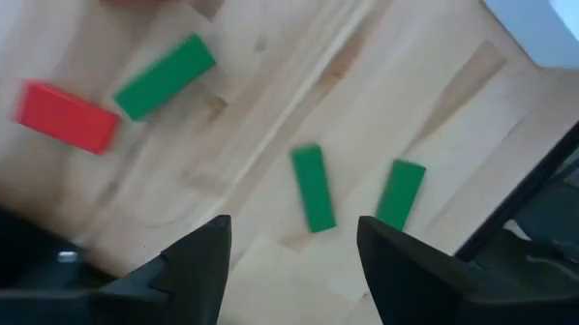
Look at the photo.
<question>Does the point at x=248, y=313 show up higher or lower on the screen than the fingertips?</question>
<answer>lower</answer>
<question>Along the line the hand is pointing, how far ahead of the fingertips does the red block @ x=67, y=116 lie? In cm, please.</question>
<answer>13 cm</answer>
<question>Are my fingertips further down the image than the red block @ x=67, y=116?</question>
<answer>yes</answer>
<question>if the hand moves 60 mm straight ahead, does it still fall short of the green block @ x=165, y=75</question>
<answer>yes</answer>
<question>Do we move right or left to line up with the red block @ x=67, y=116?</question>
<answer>left</answer>
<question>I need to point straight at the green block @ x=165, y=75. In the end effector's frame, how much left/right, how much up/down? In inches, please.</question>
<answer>left 3 in / up 2 in</answer>
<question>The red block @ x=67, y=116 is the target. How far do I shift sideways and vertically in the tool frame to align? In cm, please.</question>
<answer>left 16 cm / up 2 cm</answer>
